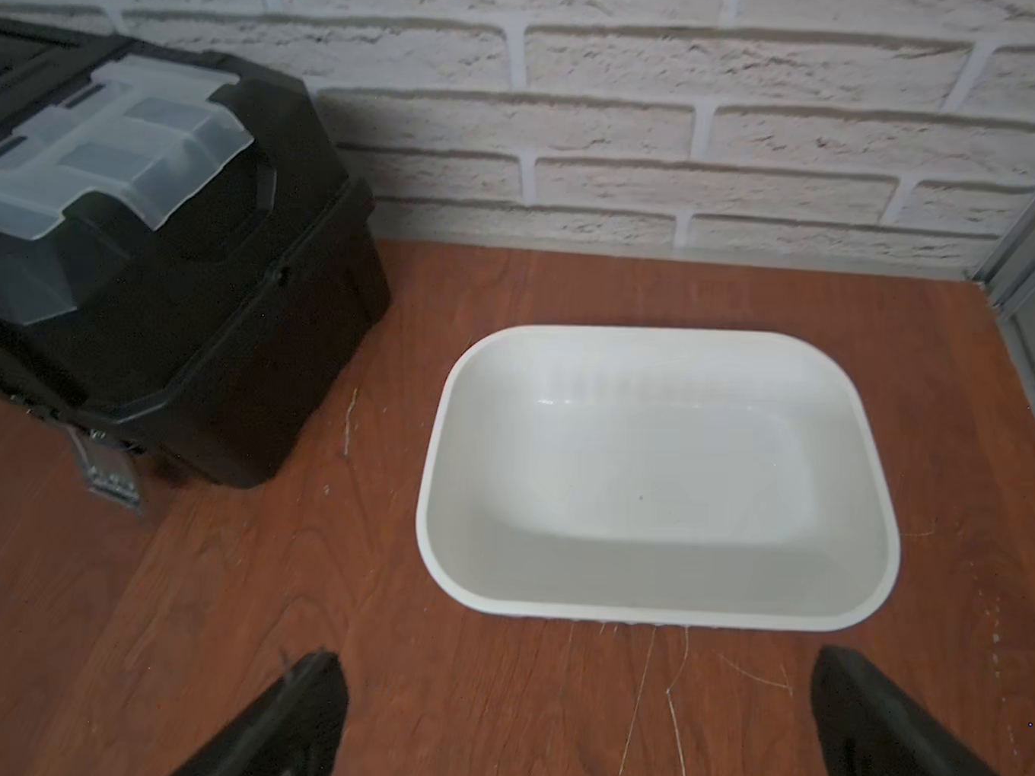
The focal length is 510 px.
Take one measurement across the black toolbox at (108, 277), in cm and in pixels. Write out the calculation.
Physical size ≈ 21.5 cm
Opposite edges: (80, 434), (151, 45)
Size in pixels = √((151 − 80)² + (434 − 45)²) = 395 px
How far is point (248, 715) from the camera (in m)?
0.079
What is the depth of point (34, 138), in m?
0.255
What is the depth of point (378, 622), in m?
0.298
